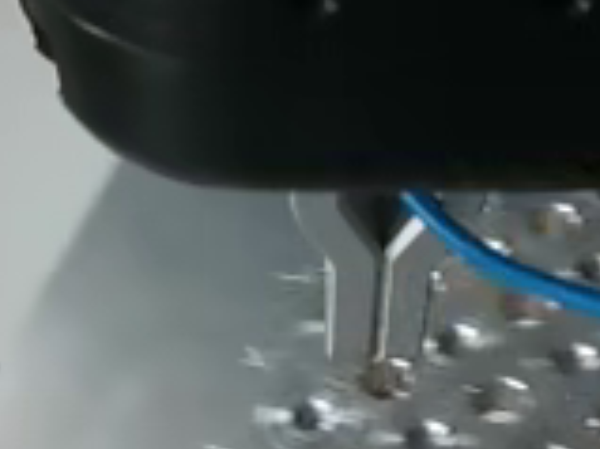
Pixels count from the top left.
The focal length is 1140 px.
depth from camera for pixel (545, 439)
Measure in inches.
7.1 inches

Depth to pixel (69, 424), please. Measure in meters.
0.199 meters

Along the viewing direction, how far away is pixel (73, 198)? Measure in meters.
0.245 meters

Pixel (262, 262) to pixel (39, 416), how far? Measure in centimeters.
5.0 centimeters

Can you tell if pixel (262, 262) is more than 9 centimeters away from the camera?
Yes

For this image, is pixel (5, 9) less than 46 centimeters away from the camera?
Yes

